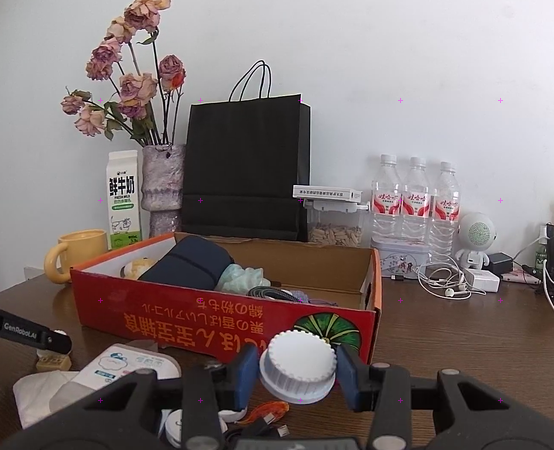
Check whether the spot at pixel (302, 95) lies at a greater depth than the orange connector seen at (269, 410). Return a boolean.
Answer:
true
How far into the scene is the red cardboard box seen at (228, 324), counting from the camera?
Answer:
approximately 251 mm
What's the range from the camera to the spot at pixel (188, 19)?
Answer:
approximately 732 mm
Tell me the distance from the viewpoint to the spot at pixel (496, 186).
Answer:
approximately 579 mm
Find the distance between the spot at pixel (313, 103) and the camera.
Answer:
approximately 677 mm
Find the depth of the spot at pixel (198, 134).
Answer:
approximately 647 mm
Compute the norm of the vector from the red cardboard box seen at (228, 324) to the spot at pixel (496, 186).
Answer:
approximately 642 mm
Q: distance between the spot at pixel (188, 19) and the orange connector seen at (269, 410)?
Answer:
approximately 925 mm
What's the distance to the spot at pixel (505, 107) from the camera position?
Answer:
approximately 549 mm
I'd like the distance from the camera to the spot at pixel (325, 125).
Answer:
approximately 675 mm
